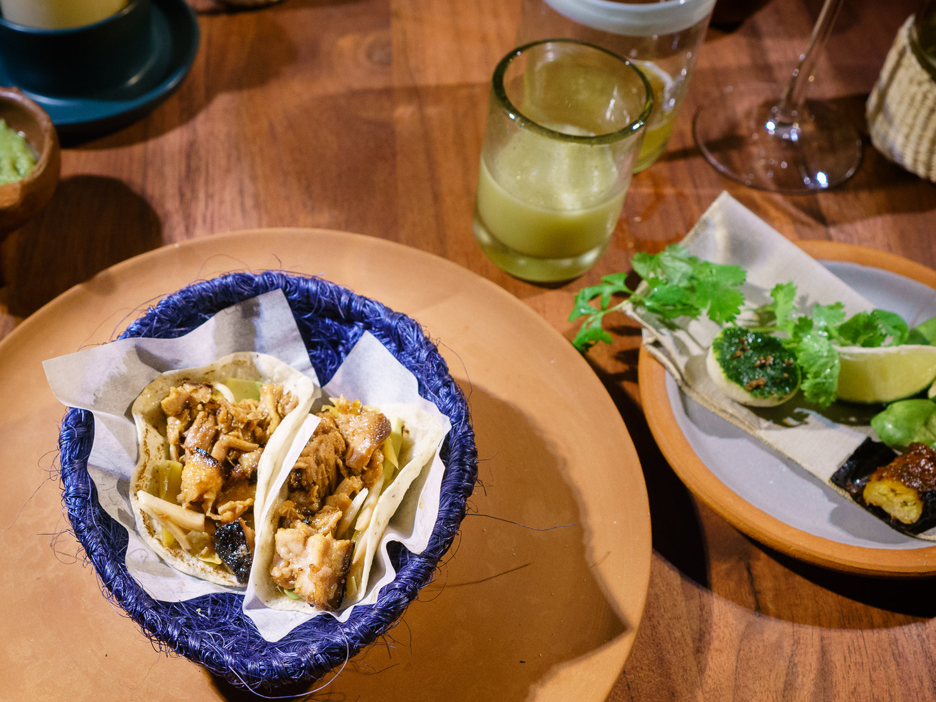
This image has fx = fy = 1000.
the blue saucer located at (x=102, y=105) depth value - 52.3 centimetres.
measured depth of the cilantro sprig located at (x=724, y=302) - 41.5 centimetres.
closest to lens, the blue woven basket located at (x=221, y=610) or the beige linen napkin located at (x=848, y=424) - The blue woven basket.
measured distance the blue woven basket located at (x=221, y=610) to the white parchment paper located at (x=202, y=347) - 10.5 centimetres.
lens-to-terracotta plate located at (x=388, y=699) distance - 35.1 centimetres.
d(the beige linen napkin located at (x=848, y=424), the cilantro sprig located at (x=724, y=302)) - 7.2 centimetres.
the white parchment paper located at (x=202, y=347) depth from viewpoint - 39.0 centimetres.
